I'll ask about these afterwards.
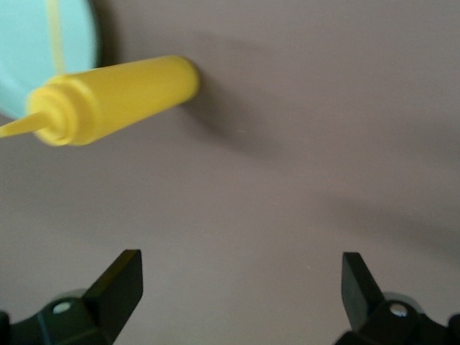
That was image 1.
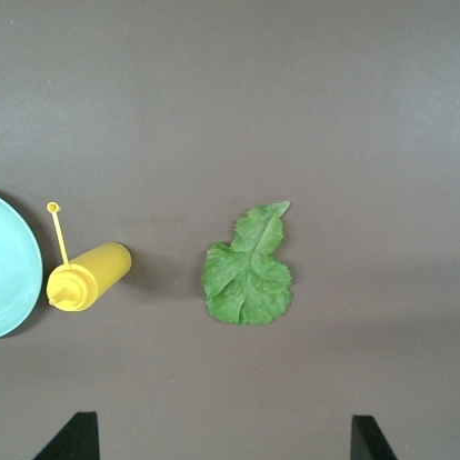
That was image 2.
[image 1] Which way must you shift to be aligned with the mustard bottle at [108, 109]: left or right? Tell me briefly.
For the mustard bottle at [108, 109], it's left.
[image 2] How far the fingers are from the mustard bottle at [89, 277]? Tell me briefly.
11.6 inches, roughly.
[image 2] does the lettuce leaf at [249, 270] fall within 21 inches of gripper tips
Yes
